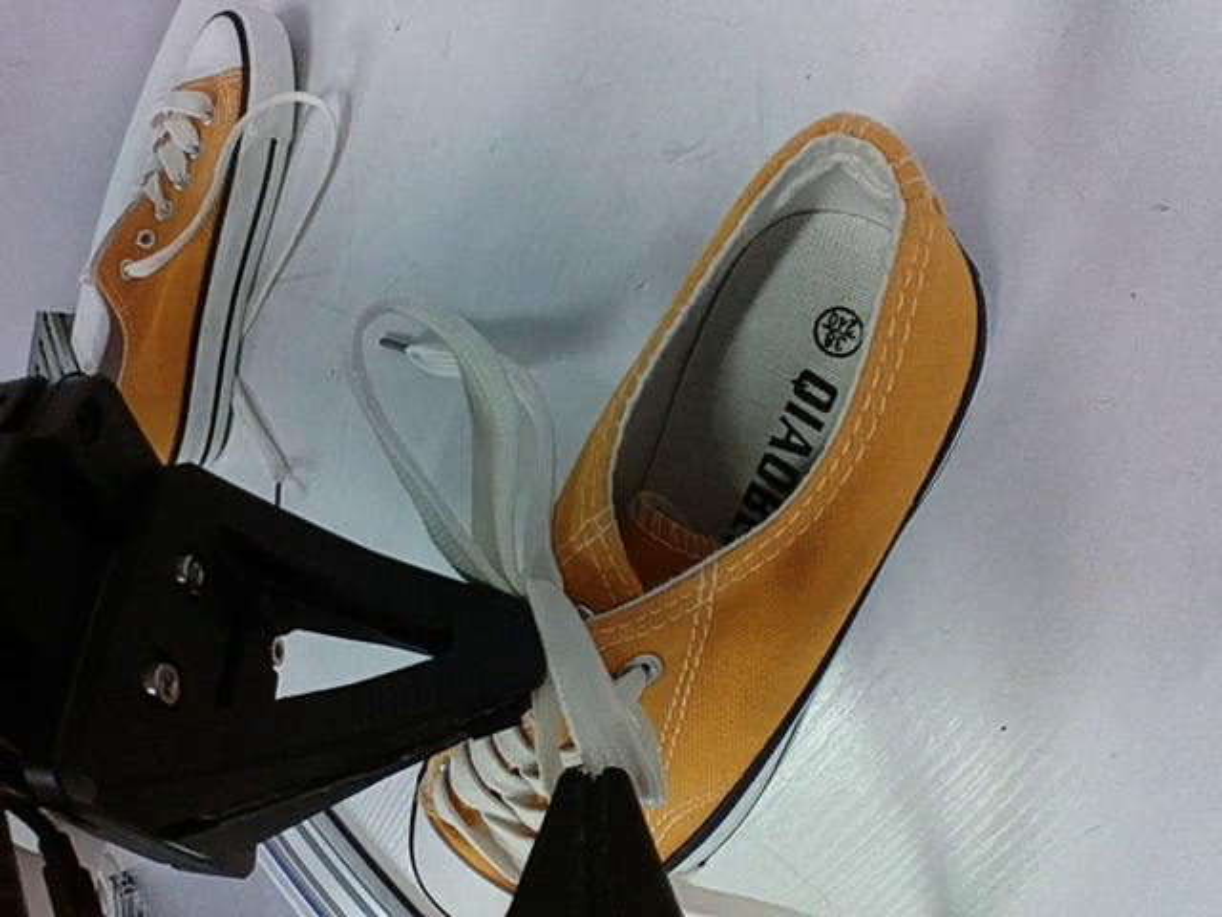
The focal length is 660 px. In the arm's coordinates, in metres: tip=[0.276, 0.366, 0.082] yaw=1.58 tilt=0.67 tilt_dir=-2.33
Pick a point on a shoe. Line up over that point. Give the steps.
Shoe: at (753, 472)
Spot straight below the gripper: (662, 743)
Gap right in the picture ≈ 0.001 m
Gap up in the picture ≈ 0.047 m
Picture right, in the arm's axes = (cos(yaw), sin(yaw)) = (cos(1.58), sin(1.58)) = (-0.009, 1.000)
Picture up, in the arm's axes = (-sin(yaw), cos(yaw)) = (-1.000, -0.009)
Move = gap right × picture right + gap up × picture up = 0.001 × (-0.009, 1.000) + 0.047 × (-1.000, -0.009) = (-0.047, 0.001) m
Target = tip + move = (0.276, 0.366) + (-0.047, 0.001) = (0.229, 0.367) m
Distance to move = √((-0.047)² + 0.001²) = 0.047 m
Lined up before the move (within 0.02 m)? 0.047 ≥ 0.02, so no
